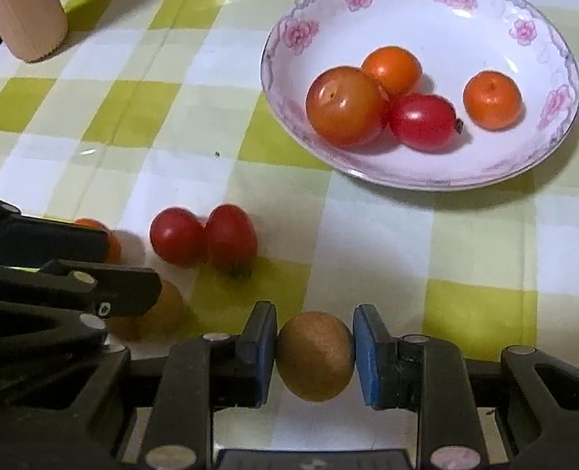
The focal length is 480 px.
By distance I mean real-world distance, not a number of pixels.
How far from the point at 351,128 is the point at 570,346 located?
149 millimetres

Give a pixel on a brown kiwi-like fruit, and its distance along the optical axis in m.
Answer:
[314, 356], 0.133 m

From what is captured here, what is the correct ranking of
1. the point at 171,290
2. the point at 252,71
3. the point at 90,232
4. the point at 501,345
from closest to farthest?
the point at 90,232, the point at 501,345, the point at 171,290, the point at 252,71

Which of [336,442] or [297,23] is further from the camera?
[297,23]

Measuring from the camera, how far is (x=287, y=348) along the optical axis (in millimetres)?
135

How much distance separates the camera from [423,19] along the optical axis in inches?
11.55

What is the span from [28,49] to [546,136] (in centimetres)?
37.2

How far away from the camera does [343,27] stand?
29.4 cm

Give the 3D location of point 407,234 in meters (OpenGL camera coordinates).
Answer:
(0.059, 0.000, -0.236)

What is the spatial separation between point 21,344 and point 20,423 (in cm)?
2.6

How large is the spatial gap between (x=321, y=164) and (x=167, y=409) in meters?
0.206

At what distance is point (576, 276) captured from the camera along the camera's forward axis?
0.210 meters

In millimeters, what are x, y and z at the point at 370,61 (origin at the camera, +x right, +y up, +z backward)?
(44, 95, -252)

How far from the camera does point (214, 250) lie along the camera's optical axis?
0.750 feet

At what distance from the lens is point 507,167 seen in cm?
21.5

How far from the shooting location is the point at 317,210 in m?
0.250

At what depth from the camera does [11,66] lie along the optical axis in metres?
0.347

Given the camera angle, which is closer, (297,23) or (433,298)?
(433,298)
